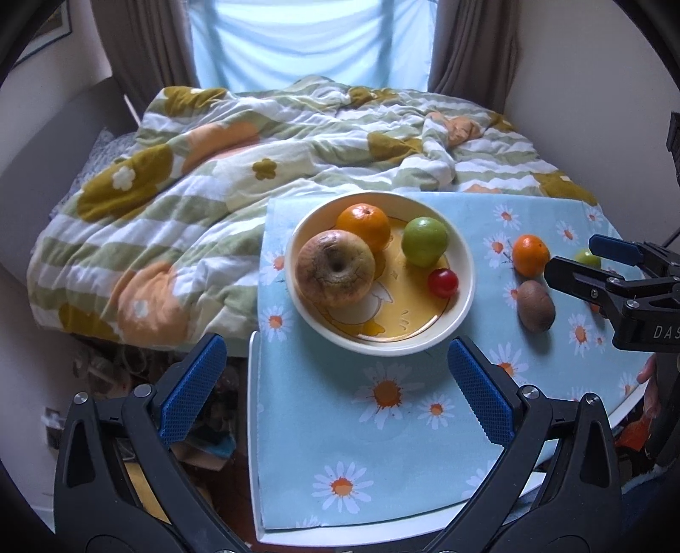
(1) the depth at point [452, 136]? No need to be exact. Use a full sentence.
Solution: Looking through the camera, point [452, 136] is about 0.78 m away.
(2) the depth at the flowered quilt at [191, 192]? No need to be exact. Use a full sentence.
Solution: Looking through the camera, the flowered quilt at [191, 192] is about 0.58 m away.
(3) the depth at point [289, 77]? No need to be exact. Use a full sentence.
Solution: Looking through the camera, point [289, 77] is about 1.17 m away.
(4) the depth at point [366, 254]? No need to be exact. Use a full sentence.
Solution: Looking through the camera, point [366, 254] is about 0.23 m away.
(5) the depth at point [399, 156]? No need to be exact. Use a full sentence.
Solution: Looking through the camera, point [399, 156] is about 0.69 m away.
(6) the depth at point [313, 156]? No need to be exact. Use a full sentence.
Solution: Looking through the camera, point [313, 156] is about 0.68 m away.
